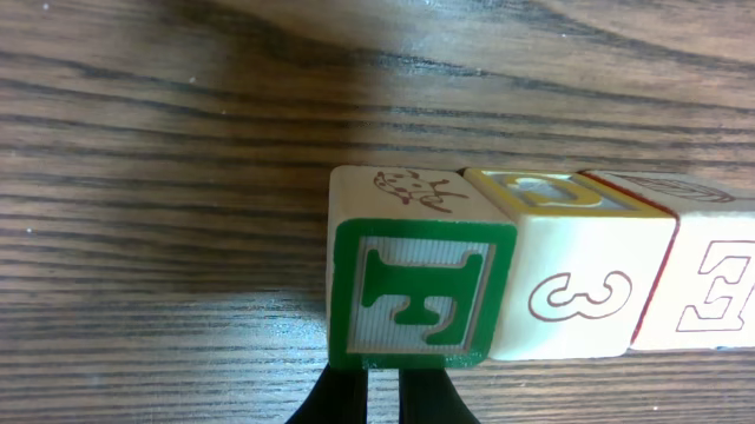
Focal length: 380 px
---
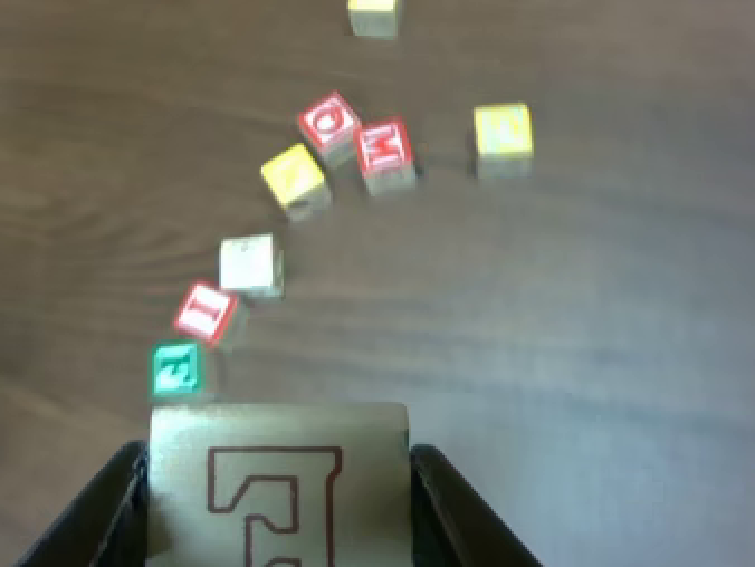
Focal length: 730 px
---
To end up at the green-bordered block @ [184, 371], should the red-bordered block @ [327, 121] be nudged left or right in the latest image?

Left.

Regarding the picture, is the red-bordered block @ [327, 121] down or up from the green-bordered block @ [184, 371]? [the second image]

Up.

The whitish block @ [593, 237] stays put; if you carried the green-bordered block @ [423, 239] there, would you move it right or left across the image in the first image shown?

Right.

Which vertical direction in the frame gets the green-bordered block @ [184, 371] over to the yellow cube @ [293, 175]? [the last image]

Up.

